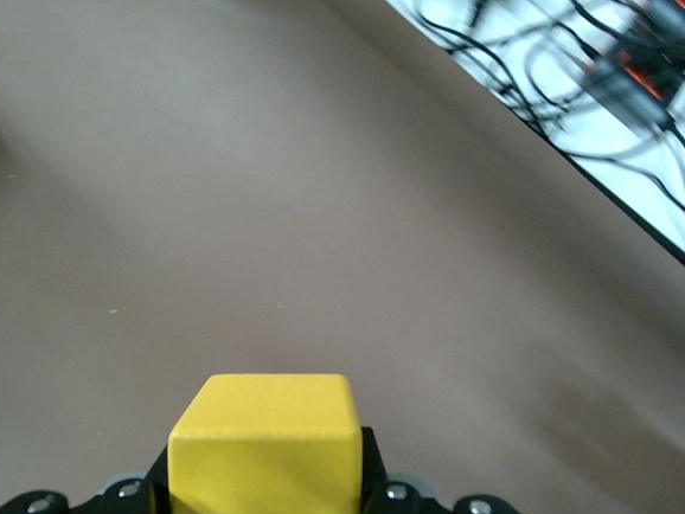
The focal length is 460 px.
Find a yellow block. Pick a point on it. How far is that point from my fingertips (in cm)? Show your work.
Where the fingertips would meet: at (278, 451), depth ~ 16.4 cm
Yellow block: at (264, 445), depth ~ 12.4 cm
Forward = object depth - fingertip depth = 12.4 - 16.4 = -4.0 cm
Right of the fingertips ~ -0.1 cm
Down from the fingertips ~ -1.6 cm
Straight-line distance = sqrt(forward**2 + right**2 + down**2) = sqrt((-4.0)**2 + (-0.1)**2 + (-1.6)**2) = 4.3 cm
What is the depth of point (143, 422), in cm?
53.8
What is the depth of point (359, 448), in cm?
12.6
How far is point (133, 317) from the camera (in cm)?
52.6
